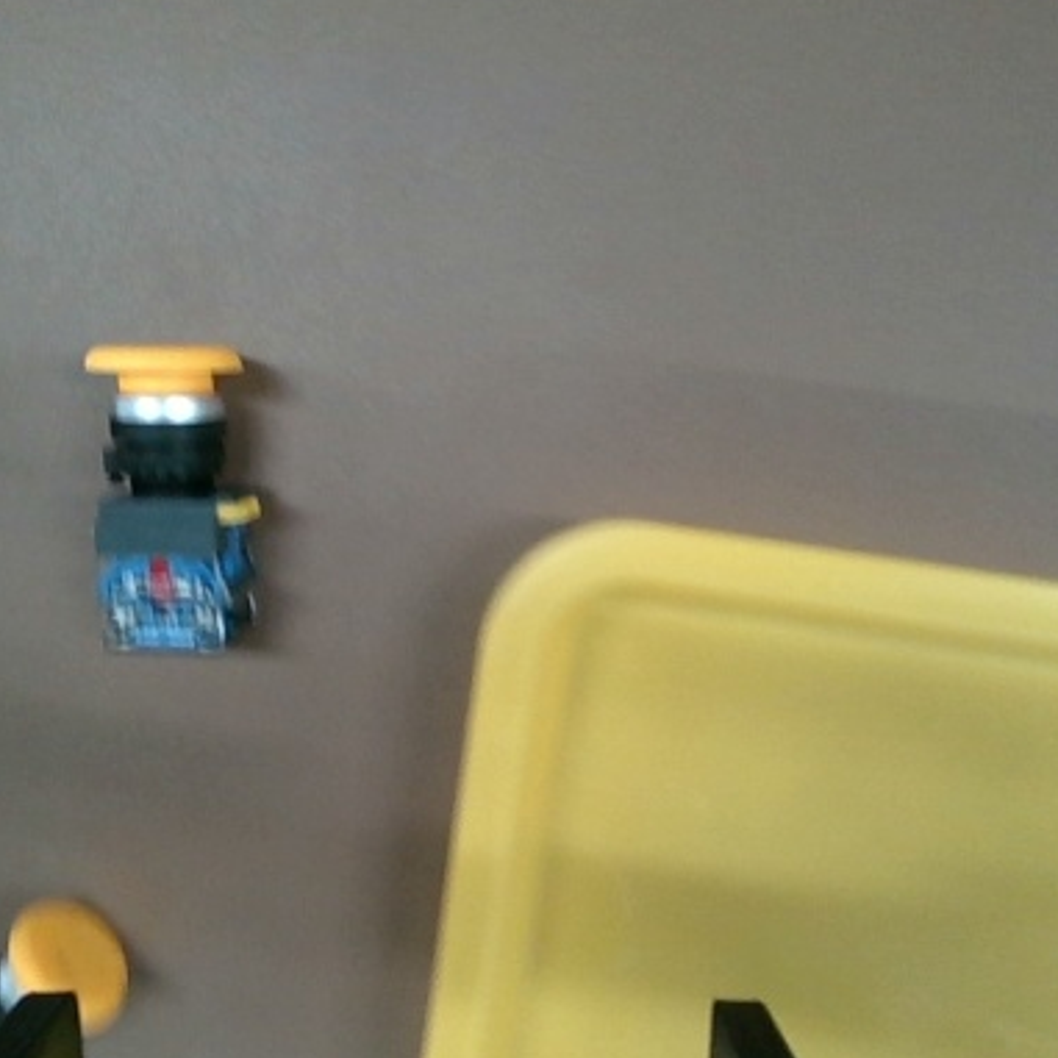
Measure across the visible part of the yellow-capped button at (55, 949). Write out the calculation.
Real size: about 3.9 cm
Opposite edges: (14, 921), (124, 996)
Size in pixels = sqrt((124 - 14)^2 + (996 - 921)^2) = 133 px
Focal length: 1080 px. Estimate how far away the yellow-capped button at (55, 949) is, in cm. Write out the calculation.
Depth = focal length * real size / size in pixels = 1080 * 3.9 / 133 = 31.7 cm
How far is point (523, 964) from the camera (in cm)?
31.5
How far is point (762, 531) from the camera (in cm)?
28.9
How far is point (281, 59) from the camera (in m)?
0.28
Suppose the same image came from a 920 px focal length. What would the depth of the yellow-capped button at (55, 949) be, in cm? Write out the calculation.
Depth = focal length * real size / size in pixels = 920 * 3.9 / 133 = 27.0 cm
